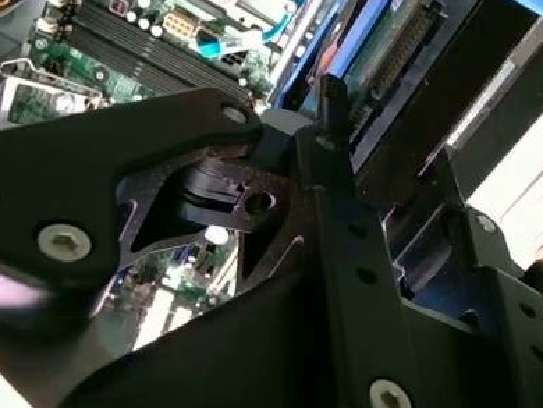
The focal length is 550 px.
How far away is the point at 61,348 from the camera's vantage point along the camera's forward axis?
72 millimetres

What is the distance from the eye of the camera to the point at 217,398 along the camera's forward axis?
6.6 cm

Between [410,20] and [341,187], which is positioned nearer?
[341,187]

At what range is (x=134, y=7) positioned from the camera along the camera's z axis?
1.217ft

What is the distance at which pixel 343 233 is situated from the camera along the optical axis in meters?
0.089

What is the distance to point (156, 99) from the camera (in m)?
0.104

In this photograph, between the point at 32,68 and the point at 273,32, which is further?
the point at 32,68

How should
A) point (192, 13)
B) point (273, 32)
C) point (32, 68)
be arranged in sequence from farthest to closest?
point (32, 68), point (192, 13), point (273, 32)

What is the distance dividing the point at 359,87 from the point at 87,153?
0.081 metres

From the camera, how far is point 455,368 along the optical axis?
8.3cm

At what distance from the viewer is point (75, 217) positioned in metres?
0.075

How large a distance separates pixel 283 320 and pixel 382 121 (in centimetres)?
7.4

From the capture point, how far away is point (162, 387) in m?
0.065

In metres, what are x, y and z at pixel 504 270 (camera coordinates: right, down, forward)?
(0.048, 0.014, 0.111)

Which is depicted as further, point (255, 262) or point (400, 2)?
point (400, 2)

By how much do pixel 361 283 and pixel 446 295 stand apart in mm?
42

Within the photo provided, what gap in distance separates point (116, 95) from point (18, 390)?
14.57 inches

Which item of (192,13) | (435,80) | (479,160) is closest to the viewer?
(435,80)

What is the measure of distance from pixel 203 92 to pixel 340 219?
0.133ft

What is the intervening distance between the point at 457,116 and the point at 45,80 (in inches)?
13.54

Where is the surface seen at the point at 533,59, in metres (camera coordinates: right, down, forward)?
(0.105, -0.058, 0.206)

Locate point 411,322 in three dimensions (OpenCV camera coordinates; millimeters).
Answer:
(23, 19, 88)

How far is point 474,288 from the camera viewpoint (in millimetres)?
102
